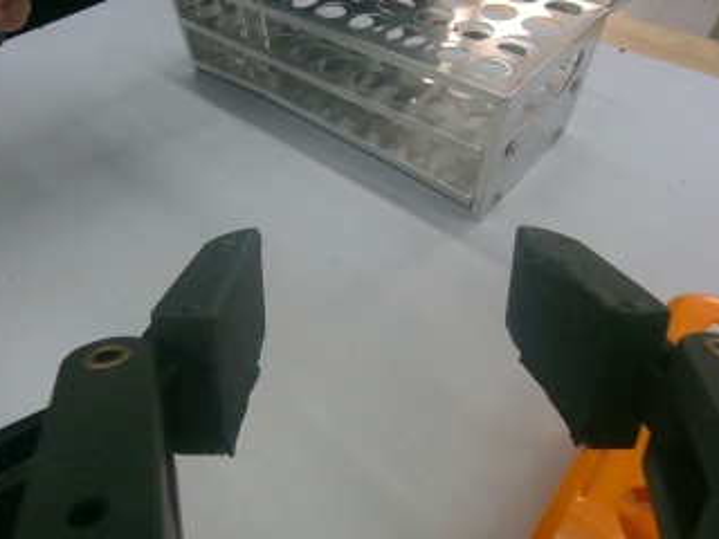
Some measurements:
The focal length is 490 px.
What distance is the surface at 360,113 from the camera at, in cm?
27.6 centimeters.
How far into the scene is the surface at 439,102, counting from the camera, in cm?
24.0 centimeters.
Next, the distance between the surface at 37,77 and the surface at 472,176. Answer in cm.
33.3 centimeters.
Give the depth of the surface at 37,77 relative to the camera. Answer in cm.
35.8 centimeters.
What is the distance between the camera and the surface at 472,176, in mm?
243 millimeters.
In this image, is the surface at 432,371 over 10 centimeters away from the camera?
Yes.
